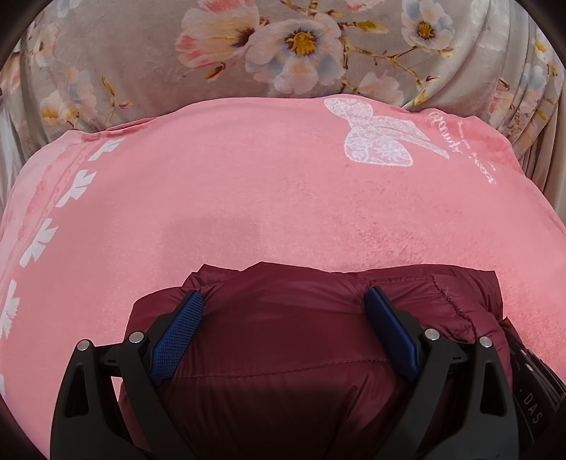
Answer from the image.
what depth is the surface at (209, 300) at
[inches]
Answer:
5.0 inches
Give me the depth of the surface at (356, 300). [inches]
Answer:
4.8 inches
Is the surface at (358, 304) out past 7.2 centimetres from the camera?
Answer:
Yes
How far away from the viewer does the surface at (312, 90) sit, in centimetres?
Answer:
43.1 centimetres
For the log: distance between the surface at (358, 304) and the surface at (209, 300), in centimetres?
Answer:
9.2 centimetres
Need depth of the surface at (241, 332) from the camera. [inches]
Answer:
4.2 inches
